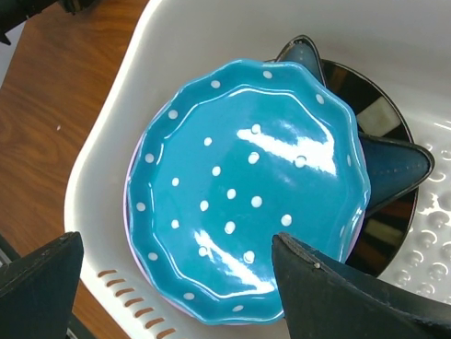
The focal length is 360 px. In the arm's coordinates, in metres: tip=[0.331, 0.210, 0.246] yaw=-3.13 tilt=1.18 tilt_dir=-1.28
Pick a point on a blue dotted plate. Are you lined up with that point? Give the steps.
Blue dotted plate: pixel (251, 156)
Spot straight below the gripper: (274, 253)
Offset right in the picture ≈ -0.013 m
Offset up in the picture ≈ 0.072 m
Picture right, in the arm's axes = (cos(yaw), sin(yaw)) = (cos(-3.13), sin(-3.13)) = (-1.000, -0.012)
Picture up, in the arm's axes = (-sin(yaw), cos(yaw)) = (0.012, -1.000)
Move = offset right · picture right + offset up · picture up = -0.013 · (-1.000, -0.012) + 0.072 · (0.012, -1.000) = (0.014, -0.072) m
Target = tip + move = (0.331, 0.210) + (0.014, -0.072) = (0.345, 0.138) m
Distance to move = √(0.014² + (-0.072)²) = 0.073 m
Lined up (within 0.02 m)? 0.073 ≥ 0.02, so no
